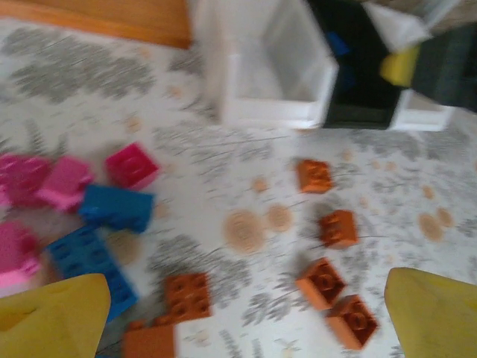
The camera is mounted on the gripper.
in the frame, does the pink brick at (19, 244) sit left or right of the pink lego at (131, 169)? Format: JSON
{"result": "left"}
Horizontally speaking, does the small blue brick at (80, 253) need to move left or right to be in the middle of the image? Format: JSON
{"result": "right"}
Does the pink lego at (131, 169) need to move down or up in the image so that it reaches the pink brick at (19, 244)? Format: JSON
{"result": "down"}
Quick check: is the pink lego at (131, 169) too wide for fingers that open to 0.02 m? Format: JSON
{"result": true}
relative to the small blue brick at (80, 253), is the pink lego at (131, 169) down or up in the photo
Format: JSON
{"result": "up"}
